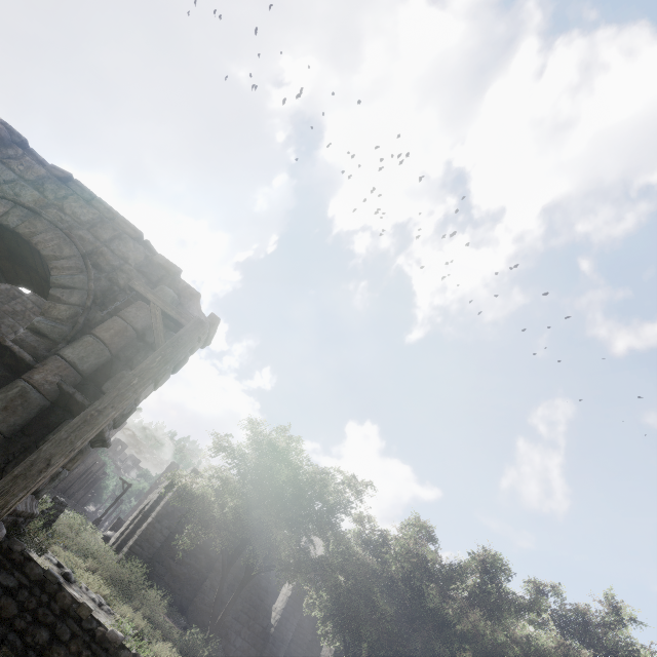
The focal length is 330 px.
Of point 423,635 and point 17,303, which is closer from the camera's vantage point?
point 423,635

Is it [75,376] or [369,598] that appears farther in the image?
[369,598]

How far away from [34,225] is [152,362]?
16.8ft

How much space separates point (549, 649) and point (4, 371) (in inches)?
911

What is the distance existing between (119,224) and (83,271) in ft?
5.51

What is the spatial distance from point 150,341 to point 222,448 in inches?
355

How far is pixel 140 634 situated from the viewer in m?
6.31

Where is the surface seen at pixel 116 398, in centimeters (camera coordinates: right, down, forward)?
(-304, 101, 471)

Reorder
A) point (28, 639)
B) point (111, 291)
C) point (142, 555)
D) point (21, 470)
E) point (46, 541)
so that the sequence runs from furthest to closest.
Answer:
point (142, 555) → point (46, 541) → point (111, 291) → point (28, 639) → point (21, 470)

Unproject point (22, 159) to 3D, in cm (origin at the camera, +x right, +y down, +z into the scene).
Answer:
(-737, -406, 790)

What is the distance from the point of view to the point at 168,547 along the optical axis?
18938mm

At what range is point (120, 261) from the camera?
7840 mm

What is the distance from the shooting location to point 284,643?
20.0 m

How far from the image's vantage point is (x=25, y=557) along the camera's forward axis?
5.07 m

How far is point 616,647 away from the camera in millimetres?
18719

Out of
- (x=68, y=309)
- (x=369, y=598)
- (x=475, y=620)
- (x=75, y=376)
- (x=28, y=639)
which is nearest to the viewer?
(x=28, y=639)

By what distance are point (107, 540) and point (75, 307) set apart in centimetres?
3095

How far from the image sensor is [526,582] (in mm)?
19312

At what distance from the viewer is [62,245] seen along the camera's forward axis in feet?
24.0

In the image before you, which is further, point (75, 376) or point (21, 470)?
point (75, 376)

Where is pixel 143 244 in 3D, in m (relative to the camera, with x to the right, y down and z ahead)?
(-4.79, -2.16, 8.50)

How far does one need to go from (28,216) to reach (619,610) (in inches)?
1155

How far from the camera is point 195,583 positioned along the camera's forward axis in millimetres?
18953
